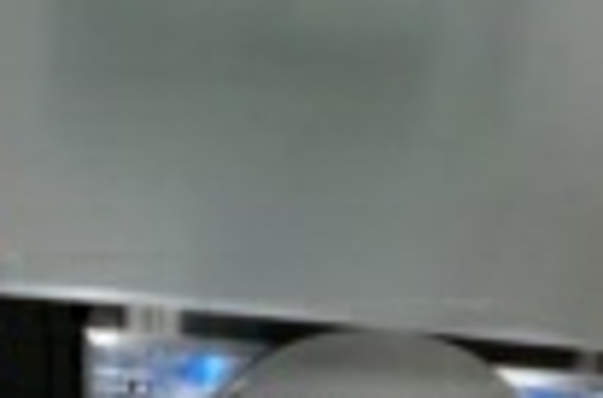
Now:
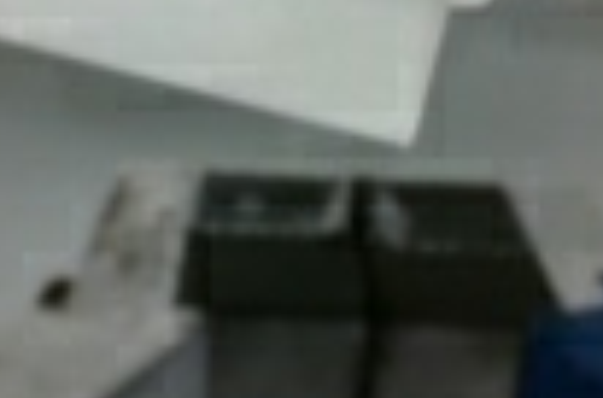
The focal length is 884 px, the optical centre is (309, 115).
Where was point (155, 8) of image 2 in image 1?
out of view
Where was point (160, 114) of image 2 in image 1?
out of view
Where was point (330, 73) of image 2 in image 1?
out of view
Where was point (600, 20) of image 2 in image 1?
out of view
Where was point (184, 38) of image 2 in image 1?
out of view
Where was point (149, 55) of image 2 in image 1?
out of view
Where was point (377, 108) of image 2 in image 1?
out of view
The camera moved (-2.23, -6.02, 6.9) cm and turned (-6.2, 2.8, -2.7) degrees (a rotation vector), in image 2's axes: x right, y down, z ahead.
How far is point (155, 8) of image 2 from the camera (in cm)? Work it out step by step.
In image 1: out of view, so can't triangulate
Estimated depth ≈ 8.2 cm
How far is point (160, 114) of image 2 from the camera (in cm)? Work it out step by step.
In image 1: out of view, so can't triangulate
Estimated depth ≈ 11.8 cm
